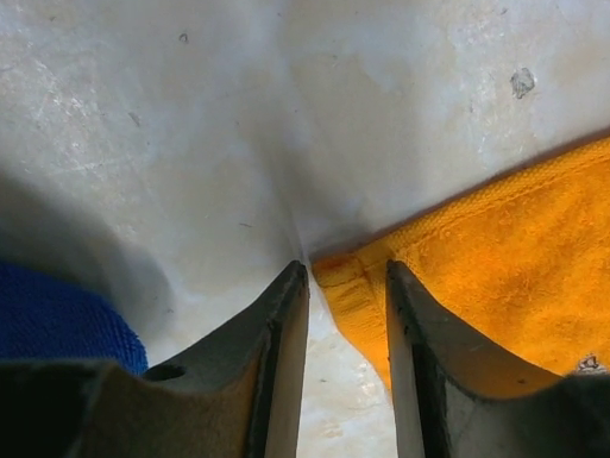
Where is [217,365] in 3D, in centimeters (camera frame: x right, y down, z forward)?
(-1.3, 2.0, 7.8)

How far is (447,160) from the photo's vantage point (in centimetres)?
13.6

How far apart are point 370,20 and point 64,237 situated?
0.314 feet

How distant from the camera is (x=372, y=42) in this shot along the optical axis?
0.117 meters

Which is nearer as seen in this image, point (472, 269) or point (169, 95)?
point (169, 95)

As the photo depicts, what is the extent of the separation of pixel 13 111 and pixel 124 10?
3.6 centimetres

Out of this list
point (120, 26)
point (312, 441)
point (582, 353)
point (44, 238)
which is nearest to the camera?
point (120, 26)

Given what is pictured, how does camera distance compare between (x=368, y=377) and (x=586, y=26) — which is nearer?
(x=586, y=26)

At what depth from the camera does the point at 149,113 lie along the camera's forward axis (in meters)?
0.123

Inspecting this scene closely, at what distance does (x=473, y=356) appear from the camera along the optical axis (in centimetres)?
8.0

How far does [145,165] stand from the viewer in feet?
0.429

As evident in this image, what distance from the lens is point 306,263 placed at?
5.98 inches

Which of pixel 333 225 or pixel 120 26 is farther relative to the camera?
pixel 333 225

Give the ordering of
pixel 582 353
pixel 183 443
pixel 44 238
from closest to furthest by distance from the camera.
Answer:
1. pixel 183 443
2. pixel 44 238
3. pixel 582 353

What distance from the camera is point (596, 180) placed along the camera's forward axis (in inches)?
5.59

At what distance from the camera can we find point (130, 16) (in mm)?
110

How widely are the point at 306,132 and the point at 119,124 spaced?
0.044 meters

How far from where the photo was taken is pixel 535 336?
171mm

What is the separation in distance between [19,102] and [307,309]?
0.083 meters

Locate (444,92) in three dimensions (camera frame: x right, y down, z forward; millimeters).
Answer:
(35, -34, 125)

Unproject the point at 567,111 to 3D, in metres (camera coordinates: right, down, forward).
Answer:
(0.071, -0.032, 0.131)

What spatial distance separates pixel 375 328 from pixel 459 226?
44 mm

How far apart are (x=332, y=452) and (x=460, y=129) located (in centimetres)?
14.1
